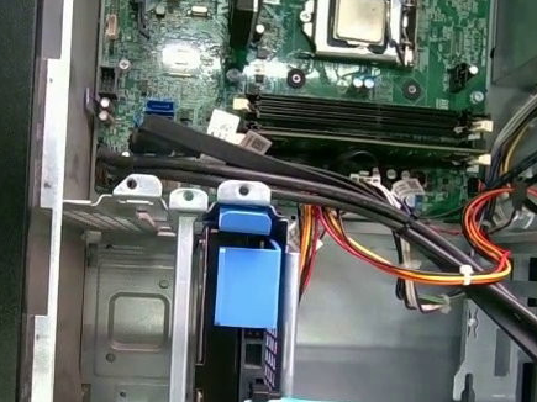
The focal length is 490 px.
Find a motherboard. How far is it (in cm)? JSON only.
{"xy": [357, 67], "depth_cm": 30.4}
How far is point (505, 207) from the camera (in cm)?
29.8
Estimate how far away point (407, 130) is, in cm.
30.1
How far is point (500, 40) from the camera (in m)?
0.32
